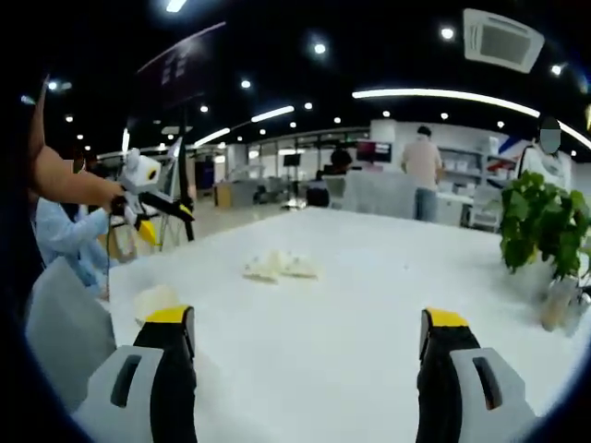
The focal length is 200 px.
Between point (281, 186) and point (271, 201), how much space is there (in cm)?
54.7

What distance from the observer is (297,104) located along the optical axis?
13.810 feet

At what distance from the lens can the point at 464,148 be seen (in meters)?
3.369

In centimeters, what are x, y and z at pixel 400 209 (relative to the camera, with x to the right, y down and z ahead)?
(54.1, -8.1, 102.7)

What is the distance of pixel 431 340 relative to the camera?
0.064 metres

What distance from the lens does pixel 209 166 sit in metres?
5.462

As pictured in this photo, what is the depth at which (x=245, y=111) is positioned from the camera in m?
4.278

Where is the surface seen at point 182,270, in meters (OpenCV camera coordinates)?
(-0.333, 0.127, 0.443)

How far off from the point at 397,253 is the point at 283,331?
438 millimetres

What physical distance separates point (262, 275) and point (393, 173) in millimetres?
968

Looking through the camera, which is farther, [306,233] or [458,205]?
[458,205]

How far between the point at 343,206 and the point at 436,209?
158.9 centimetres

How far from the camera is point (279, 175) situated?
578.8 cm

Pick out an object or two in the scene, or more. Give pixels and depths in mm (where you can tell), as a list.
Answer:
- white counter (369, 305): 335 mm
- plant (545, 221)
- single pale cup (155, 300): 171 mm

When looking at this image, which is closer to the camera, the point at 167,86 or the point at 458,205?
the point at 167,86

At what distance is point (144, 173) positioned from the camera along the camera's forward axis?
10.47 inches

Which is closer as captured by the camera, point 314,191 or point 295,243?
point 295,243

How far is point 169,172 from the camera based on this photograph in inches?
24.35
